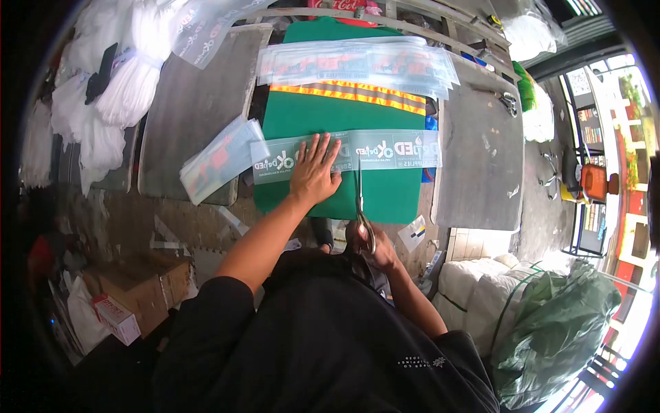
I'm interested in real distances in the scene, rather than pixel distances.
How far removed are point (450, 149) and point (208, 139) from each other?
0.637m

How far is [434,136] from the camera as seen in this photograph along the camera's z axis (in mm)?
505

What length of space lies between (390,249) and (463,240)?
1.463 meters

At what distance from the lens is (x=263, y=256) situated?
1.110 ft

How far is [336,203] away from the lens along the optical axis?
1.680ft

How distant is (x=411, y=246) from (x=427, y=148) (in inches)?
39.64

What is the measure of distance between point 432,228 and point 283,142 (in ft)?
4.057

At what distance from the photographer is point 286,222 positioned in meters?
0.391

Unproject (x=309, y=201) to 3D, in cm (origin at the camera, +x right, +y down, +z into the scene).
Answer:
(-7.0, -0.6, 43.9)

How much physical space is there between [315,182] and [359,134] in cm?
15.8

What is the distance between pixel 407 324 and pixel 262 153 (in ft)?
1.533

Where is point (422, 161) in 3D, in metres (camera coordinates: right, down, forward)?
(0.203, -0.108, 0.504)

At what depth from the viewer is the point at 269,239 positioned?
14.03 inches

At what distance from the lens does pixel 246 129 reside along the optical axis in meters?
0.450

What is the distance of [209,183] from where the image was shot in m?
0.448

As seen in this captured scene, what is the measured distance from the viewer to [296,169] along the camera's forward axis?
0.453m

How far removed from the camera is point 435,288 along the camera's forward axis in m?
1.400

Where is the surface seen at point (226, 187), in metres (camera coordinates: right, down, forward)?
(-0.288, -0.040, 0.466)
